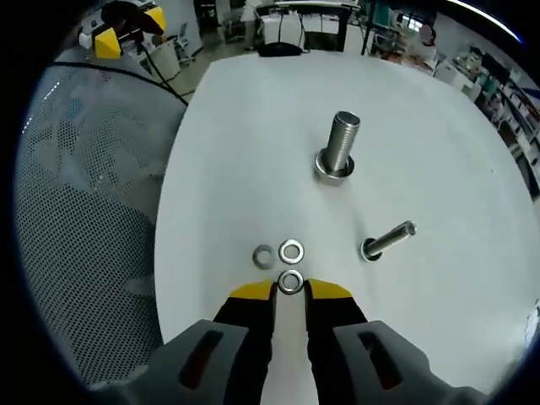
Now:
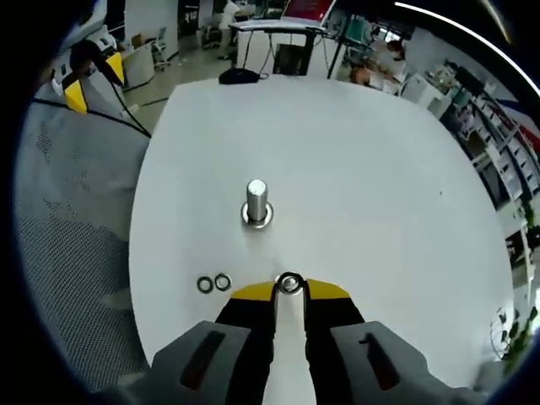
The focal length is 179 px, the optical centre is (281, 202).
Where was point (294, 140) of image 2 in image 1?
[352, 102]
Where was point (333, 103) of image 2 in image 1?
[379, 75]
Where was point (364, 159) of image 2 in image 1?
[421, 126]
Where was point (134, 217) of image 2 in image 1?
[166, 179]
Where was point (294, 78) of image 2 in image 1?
[334, 54]
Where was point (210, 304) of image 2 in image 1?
hidden
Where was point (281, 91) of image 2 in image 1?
[325, 63]
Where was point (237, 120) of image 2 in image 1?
[286, 83]
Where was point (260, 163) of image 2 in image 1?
[320, 119]
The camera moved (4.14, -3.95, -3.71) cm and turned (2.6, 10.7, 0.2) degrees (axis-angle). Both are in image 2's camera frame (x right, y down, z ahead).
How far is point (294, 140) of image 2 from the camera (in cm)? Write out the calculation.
Match in image 1: (352, 102)
Lens distortion: too large to triangulate
Depth by eye ~ 29.1 cm
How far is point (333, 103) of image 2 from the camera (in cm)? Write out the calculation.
Match in image 1: (379, 75)
Lens distortion: too large to triangulate
Depth by eye ~ 39.3 cm
